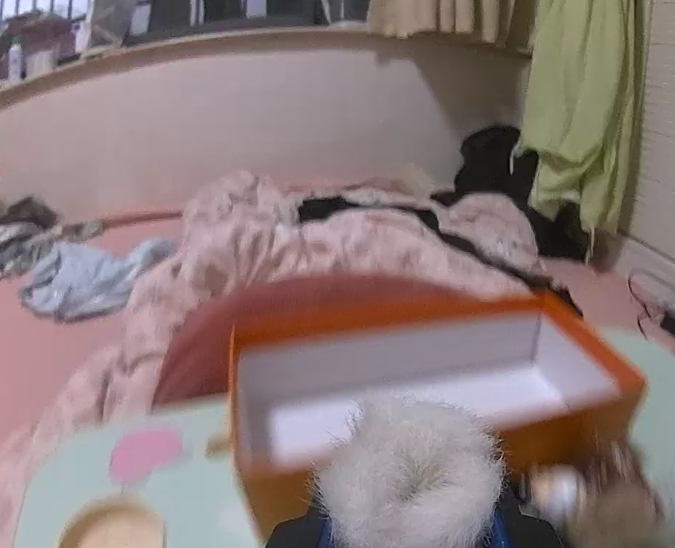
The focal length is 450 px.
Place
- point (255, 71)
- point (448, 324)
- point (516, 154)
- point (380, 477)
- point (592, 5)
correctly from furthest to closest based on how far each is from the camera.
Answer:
point (255, 71), point (516, 154), point (592, 5), point (448, 324), point (380, 477)

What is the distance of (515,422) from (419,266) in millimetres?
476

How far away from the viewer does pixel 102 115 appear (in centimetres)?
121.4

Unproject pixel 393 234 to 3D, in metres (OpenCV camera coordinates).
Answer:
(0.087, -0.064, 0.702)

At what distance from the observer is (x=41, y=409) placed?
0.55 metres

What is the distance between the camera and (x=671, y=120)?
796 mm

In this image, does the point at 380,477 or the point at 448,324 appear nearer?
the point at 380,477

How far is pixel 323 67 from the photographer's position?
1293mm

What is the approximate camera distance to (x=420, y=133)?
141.4cm

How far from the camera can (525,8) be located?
120.4cm

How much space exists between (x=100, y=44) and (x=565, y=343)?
1.51 metres

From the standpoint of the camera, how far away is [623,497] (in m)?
0.15

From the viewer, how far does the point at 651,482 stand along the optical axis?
21.1cm

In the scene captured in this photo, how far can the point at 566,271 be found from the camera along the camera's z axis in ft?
3.30

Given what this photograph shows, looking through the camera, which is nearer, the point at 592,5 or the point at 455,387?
the point at 455,387

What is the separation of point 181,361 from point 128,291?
1.923 feet

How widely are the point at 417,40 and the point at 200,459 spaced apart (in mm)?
1379

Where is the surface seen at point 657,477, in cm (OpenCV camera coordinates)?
(20.8, 12.5, 21.4)

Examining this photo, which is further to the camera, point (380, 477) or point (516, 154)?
point (516, 154)

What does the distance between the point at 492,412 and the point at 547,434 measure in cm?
8.8

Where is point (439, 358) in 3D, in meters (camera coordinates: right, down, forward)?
(0.075, 0.062, 0.320)

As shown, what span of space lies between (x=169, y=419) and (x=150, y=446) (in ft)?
0.10

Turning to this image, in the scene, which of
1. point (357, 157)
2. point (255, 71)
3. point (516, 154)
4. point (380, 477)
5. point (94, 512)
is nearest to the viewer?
point (380, 477)
